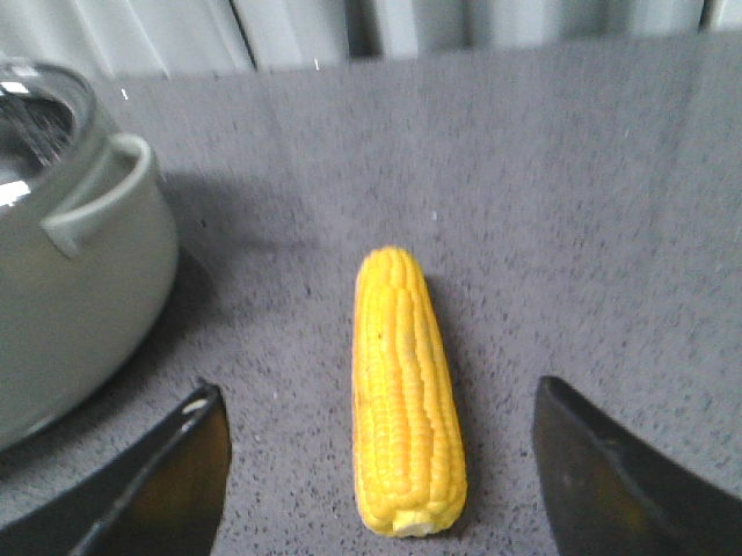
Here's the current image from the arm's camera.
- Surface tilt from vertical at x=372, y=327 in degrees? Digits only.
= 63
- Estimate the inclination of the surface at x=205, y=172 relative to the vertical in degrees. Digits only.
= 90
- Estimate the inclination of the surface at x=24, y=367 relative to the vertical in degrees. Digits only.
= 0
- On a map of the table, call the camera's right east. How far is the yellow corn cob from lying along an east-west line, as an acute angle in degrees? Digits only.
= 89
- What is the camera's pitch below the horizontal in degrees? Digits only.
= 46
